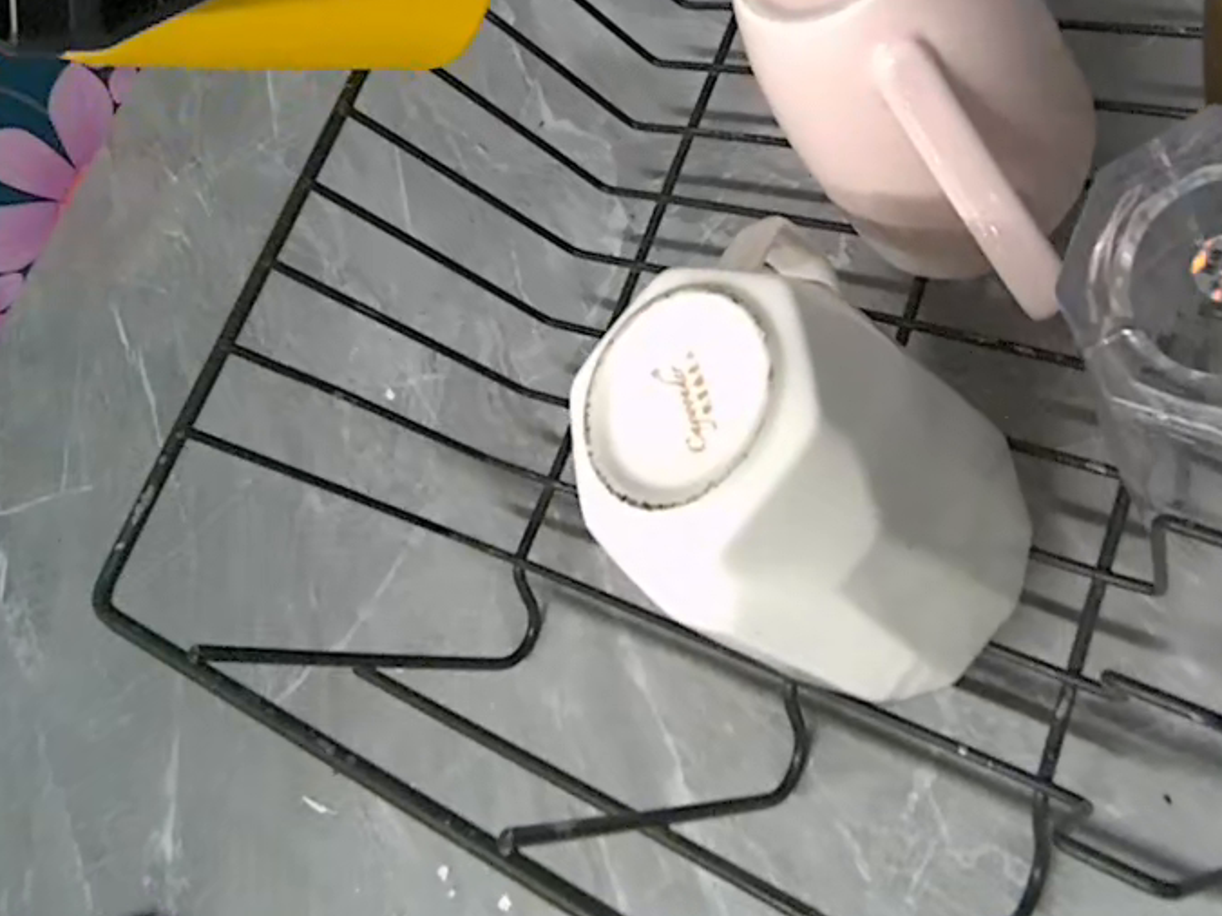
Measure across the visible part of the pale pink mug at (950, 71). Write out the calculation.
True size ~ 7.4 cm
Edges: (802, 161), (1050, 12)
Size in the image = sqrt((1050 - 802)**2 + (161 - 12)**2) = 289 px
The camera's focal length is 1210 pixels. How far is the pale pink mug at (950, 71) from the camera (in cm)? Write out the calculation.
Distance = focal length * true size / size in the image = 1210 * 7.4 / 289 = 31.0 cm
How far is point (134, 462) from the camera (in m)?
0.547
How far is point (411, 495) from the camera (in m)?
0.463
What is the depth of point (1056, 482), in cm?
35.2
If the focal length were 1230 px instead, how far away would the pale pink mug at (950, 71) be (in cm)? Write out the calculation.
Distance = focal length * true size / size in the image = 1230 * 7.4 / 289 = 31.5 cm
